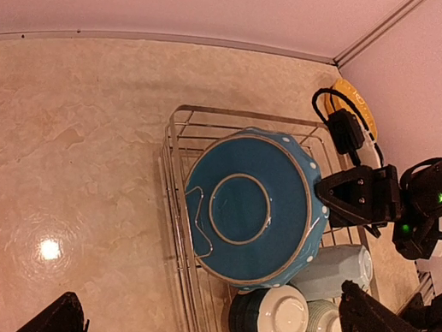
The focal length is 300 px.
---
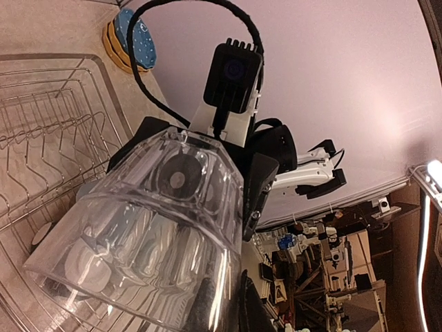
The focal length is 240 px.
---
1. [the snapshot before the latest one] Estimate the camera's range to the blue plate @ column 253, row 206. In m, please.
Maybe 0.332 metres.
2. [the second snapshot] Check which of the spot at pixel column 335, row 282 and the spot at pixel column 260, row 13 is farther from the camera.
Probably the spot at pixel column 335, row 282.
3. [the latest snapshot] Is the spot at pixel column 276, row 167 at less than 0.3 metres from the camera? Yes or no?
yes
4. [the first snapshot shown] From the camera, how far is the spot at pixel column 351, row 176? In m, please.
Its depth is about 0.312 metres.
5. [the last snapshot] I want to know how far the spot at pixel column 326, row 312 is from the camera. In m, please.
The depth is 3.032 metres.
